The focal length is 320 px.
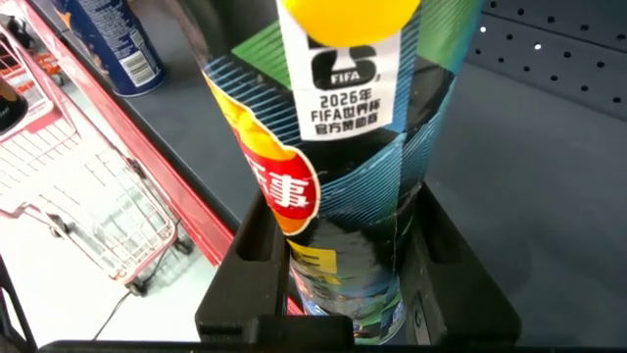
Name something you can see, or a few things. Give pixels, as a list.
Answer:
- white wire cart [83, 205]

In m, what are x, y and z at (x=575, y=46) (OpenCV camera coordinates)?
(0.215, -0.106, 0.261)

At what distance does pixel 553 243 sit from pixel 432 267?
0.611 ft

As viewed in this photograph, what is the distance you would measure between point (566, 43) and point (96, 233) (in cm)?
168.2

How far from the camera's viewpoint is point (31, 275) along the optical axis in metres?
1.321

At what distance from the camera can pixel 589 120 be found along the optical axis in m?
0.272

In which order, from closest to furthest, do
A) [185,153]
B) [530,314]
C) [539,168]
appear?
[530,314]
[539,168]
[185,153]

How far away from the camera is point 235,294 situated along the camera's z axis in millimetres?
74

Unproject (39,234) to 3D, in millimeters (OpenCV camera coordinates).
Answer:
(-1217, 260, 1432)

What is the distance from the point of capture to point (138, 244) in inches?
52.07

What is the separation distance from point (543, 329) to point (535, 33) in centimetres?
24.0

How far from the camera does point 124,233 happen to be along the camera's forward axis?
1.381 metres

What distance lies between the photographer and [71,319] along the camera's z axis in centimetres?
118.3

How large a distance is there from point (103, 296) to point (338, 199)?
146.6cm

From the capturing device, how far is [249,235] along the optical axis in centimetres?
9.1

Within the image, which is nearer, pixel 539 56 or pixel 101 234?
pixel 539 56

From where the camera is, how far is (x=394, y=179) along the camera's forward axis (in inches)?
2.69
